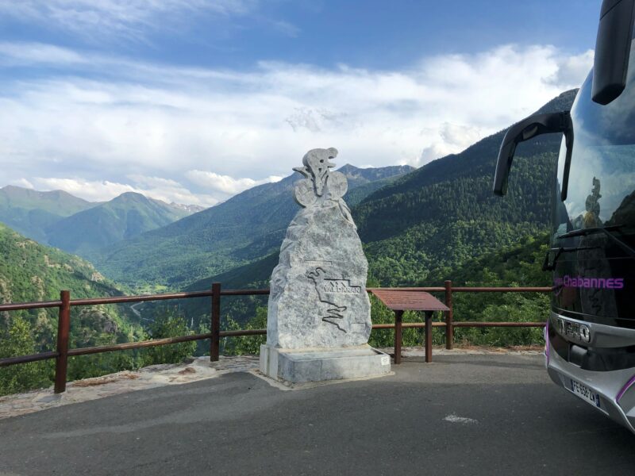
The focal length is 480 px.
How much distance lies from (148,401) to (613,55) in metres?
4.63

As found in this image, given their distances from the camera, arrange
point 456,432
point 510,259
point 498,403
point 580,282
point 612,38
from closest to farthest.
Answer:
point 612,38 < point 580,282 < point 456,432 < point 498,403 < point 510,259

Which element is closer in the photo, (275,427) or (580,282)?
(580,282)

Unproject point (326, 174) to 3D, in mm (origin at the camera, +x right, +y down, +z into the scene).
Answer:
(119, -823, 6301)

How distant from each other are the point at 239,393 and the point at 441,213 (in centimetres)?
7043

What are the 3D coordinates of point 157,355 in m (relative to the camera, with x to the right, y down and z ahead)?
(-3.16, 2.31, 9.55)

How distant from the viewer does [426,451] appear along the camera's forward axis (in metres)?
3.40

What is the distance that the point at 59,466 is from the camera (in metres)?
3.25

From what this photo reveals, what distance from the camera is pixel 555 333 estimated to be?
3621 millimetres

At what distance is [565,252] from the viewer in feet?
11.2

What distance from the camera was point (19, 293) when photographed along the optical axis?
61.9 meters

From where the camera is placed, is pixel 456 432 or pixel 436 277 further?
pixel 436 277

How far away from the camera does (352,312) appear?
6.11m

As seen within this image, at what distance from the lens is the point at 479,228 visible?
61.0 m

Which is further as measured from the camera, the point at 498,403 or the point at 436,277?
the point at 436,277

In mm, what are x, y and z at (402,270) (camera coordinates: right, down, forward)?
(9221, 3507, 52719)

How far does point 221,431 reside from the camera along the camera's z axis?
3.86 m

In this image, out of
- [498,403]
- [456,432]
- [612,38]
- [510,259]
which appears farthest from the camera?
[510,259]

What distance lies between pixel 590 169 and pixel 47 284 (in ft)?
282

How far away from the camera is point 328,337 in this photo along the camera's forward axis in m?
5.95

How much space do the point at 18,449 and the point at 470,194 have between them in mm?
75385

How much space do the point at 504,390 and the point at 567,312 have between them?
6.36 ft

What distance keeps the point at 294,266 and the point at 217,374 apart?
5.32 ft
